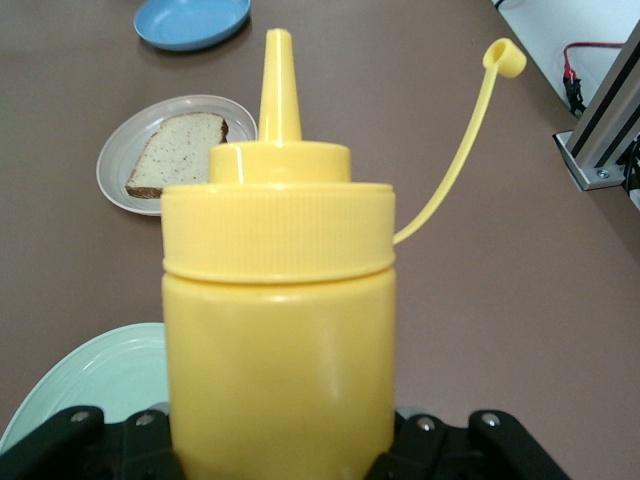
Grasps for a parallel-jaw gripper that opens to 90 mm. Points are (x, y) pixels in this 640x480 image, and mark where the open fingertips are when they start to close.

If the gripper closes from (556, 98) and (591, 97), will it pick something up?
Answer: Yes

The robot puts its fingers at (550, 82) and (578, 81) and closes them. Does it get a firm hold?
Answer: Yes

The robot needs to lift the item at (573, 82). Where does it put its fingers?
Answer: [[544, 89], [583, 75]]

